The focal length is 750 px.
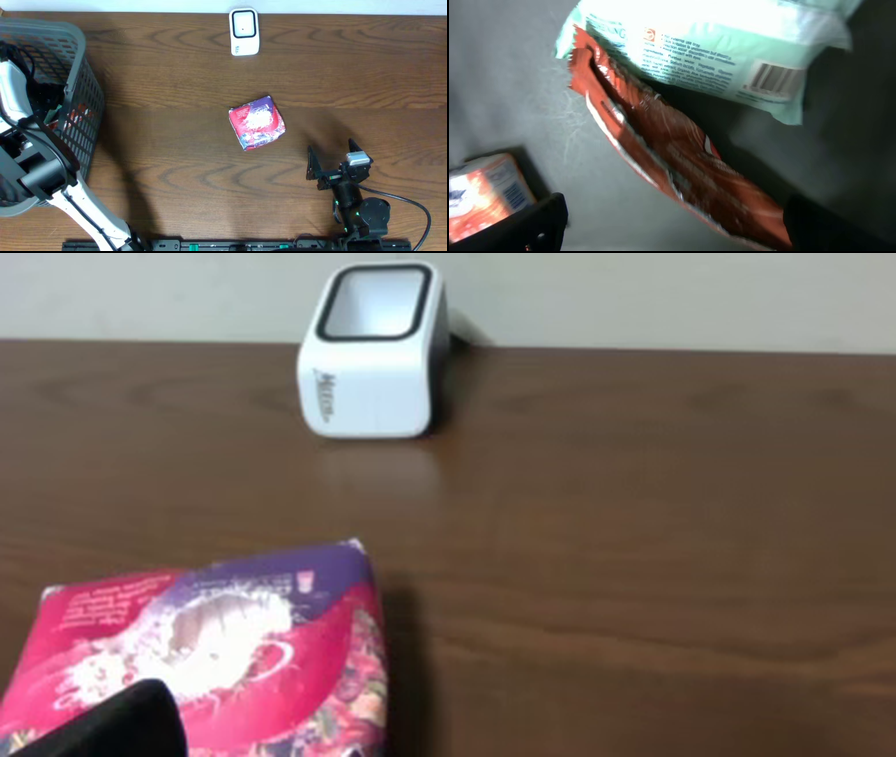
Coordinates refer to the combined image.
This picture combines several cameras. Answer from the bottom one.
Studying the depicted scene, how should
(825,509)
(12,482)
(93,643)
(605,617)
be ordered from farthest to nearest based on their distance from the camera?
(12,482) > (825,509) > (605,617) > (93,643)

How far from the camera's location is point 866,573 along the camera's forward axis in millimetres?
340

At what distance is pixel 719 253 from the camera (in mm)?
520

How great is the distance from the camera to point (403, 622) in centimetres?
36.0

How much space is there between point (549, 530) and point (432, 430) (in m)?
0.141

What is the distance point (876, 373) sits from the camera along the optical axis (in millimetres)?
504

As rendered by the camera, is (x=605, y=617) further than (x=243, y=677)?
Yes

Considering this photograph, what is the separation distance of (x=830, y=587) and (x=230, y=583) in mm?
266

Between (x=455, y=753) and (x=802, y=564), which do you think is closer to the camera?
(x=455, y=753)

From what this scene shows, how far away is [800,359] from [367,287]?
0.326 m

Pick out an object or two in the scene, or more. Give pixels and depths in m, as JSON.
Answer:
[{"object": "packet", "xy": [213, 704], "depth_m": 0.253}]

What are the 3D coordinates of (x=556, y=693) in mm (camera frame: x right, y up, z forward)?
(46, -78, 311)

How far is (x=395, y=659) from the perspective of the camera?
34.1 cm

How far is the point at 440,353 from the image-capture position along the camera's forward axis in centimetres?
52.1

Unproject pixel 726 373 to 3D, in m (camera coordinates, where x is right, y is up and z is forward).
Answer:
(0.208, 0.098, 0.532)

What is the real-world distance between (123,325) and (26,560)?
342 mm

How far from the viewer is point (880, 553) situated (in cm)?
35.1

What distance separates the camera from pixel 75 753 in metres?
0.085
